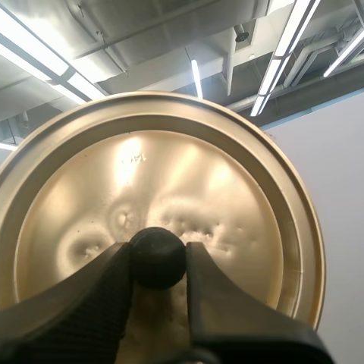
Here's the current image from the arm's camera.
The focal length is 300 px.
Of point (x=7, y=110) and point (x=198, y=152), the one nearer the lens is point (x=198, y=152).
In this image, the lid near (x=170, y=167) is behind the black knob near (x=158, y=262) by roughly 3.0 cm.
Looking through the camera, point (x=338, y=183) is about 51.6 cm away.
Of the two, point (x=182, y=49) and point (x=7, y=107), the farther is point (x=182, y=49).
Seen from the camera, of point (x=181, y=177) and point (x=111, y=26) the further one is point (x=111, y=26).
